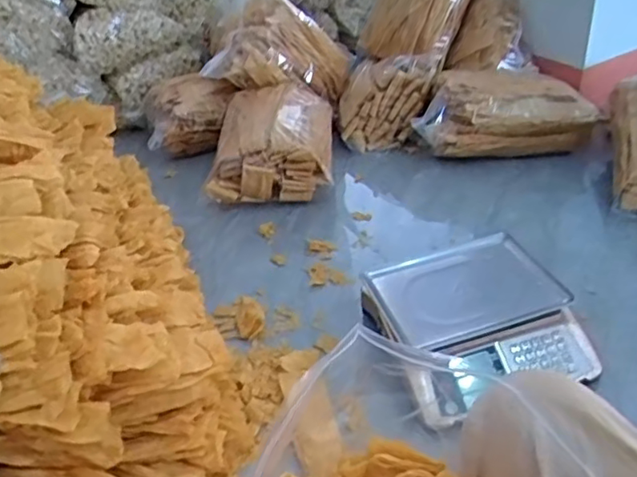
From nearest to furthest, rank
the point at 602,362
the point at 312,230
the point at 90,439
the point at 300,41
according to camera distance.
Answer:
the point at 90,439, the point at 602,362, the point at 312,230, the point at 300,41

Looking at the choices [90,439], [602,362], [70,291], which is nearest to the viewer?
[90,439]

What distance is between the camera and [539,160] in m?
1.544

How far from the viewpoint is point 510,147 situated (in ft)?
5.027

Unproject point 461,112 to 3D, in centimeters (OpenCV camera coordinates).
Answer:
(37.5, -33.0, 153.1)

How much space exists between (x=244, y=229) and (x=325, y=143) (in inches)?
12.04

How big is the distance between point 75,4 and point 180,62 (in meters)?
0.363

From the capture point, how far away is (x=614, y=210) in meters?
1.312

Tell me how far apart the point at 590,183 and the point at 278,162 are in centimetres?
78.3

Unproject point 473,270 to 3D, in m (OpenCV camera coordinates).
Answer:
(0.296, 0.060, 1.115)

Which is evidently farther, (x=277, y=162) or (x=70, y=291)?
(x=277, y=162)

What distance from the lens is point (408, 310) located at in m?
1.024

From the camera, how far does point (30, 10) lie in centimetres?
181.0

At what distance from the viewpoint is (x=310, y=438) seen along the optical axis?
37.49 inches

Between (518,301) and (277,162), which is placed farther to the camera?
(277,162)

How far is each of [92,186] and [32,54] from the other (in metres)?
1.036

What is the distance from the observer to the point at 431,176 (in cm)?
156.5

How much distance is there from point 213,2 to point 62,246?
4.577 feet

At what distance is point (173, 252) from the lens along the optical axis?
1.097 meters

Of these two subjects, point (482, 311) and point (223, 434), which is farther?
point (482, 311)

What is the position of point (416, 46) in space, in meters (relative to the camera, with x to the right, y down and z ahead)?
(0.310, -0.612, 1.860)

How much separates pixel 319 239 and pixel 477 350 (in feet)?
1.700

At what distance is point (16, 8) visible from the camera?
1798mm
